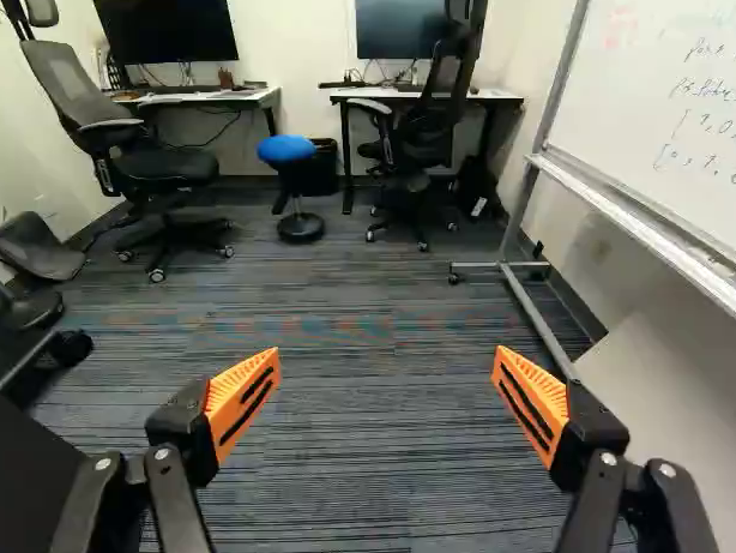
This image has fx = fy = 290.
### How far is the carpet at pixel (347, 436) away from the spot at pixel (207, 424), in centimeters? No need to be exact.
About 96 cm apart.

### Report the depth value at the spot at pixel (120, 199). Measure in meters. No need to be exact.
The spot at pixel (120, 199) sits about 2.32 m away.

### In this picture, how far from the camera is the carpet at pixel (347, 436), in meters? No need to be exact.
Somewhere near 0.95 m.

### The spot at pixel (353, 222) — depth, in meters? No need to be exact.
Its depth is about 2.18 m.

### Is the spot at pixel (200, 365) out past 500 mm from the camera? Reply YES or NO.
YES

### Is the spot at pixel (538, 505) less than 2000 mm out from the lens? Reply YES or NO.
YES

